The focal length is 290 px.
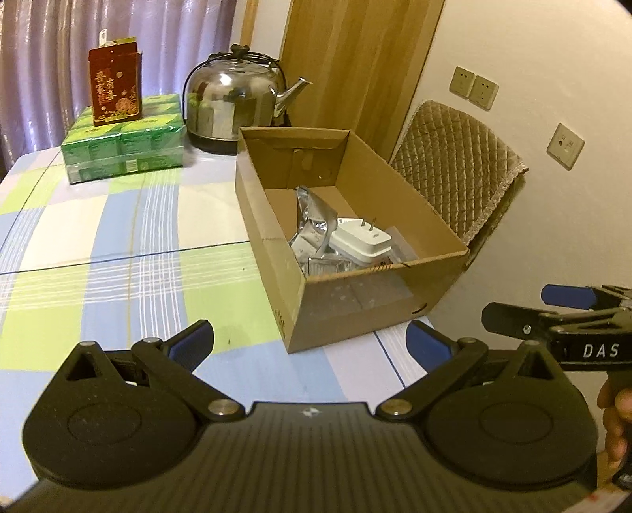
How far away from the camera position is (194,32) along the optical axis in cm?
106.2

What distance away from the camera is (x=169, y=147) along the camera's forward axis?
0.51 metres

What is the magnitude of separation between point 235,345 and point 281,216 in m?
0.26

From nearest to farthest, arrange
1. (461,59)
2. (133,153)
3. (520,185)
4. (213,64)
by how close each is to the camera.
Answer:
(133,153) → (213,64) → (520,185) → (461,59)

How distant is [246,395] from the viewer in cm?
27.7

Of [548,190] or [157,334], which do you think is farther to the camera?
[548,190]

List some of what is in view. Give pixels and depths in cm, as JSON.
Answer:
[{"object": "red box", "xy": [115, 85], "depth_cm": 40.6}, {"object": "white plug adapter", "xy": [362, 239], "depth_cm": 33.3}, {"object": "padded chair", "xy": [458, 174], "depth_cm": 73.7}, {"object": "steel kettle", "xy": [237, 103], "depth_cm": 57.3}, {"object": "open cardboard box", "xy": [399, 292], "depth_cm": 31.1}, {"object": "green tissue pack", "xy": [123, 146], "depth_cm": 45.8}]

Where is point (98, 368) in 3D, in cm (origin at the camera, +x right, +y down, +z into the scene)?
(-6.3, 3.5, 6.6)

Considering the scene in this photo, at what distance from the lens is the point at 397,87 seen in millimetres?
855

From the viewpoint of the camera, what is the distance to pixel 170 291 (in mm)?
349

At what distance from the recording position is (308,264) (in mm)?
318

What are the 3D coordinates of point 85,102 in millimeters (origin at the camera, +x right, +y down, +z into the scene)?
(-1149, -762, 1018)

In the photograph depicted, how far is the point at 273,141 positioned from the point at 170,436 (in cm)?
49.1

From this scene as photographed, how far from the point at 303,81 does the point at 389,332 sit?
52.9 cm

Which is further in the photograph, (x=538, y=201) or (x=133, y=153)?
(x=538, y=201)

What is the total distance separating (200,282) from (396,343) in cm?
26.9

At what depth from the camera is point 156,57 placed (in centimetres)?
107.5

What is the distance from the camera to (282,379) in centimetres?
29.8
